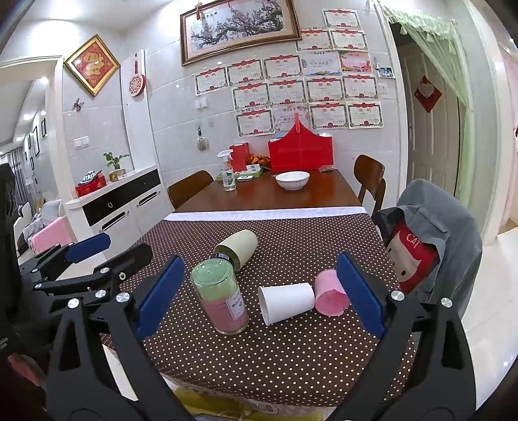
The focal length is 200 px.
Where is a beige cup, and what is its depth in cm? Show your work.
Pixel: (240, 246)
Endpoints: (228, 237), (250, 257)
Size in pixels = √((250 − 228)² + (257 − 237)²) = 30 px
Real size ≈ 7.0 cm
Distance = focal length × real size / size in pixels = 200 × 7.0 / 30 = 46.7 cm
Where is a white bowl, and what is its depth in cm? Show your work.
Pixel: (294, 180)
Endpoints: (276, 181), (308, 179)
Size in pixels = √((308 − 276)² + (181 − 179)²) = 32 px
Real size ≈ 14.8 cm
Distance = focal length × real size / size in pixels = 200 × 14.8 / 32 = 92.5 cm
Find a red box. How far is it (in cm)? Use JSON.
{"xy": [97, 183], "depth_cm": 108.0}
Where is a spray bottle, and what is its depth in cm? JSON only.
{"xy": [227, 171], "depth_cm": 103.3}
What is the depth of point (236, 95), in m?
1.329
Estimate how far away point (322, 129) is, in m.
1.308
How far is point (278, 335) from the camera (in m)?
0.278
